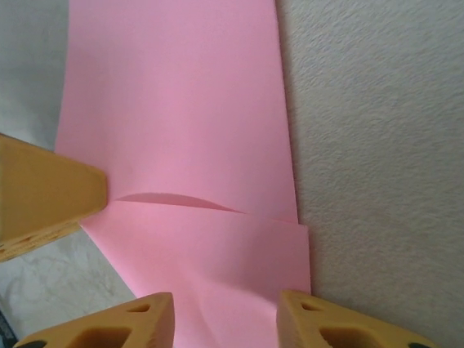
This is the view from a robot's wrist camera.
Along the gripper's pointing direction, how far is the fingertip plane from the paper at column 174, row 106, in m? I'd say 0.045 m.
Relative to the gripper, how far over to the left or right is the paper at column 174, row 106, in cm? It comes to 1.9 cm left.
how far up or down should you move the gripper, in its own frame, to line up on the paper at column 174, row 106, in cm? Go 4.8 cm up.
